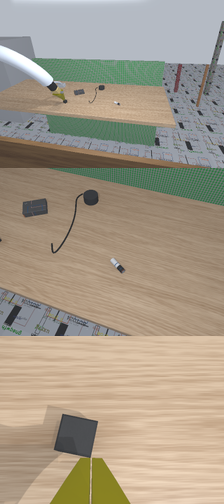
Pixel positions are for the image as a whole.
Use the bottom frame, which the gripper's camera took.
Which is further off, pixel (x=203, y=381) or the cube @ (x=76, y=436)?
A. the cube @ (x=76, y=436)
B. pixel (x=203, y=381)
B. pixel (x=203, y=381)
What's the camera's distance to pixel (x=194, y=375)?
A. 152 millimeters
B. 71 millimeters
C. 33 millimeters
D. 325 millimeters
A. 152 millimeters
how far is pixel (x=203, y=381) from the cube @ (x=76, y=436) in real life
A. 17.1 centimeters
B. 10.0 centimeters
B. 10.0 centimeters
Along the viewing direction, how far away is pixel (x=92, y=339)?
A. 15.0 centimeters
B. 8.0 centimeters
A. 15.0 centimeters
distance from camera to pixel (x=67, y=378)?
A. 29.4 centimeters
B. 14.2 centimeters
B. 14.2 centimeters
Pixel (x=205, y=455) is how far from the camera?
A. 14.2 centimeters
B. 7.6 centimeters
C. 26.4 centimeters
A. 14.2 centimeters
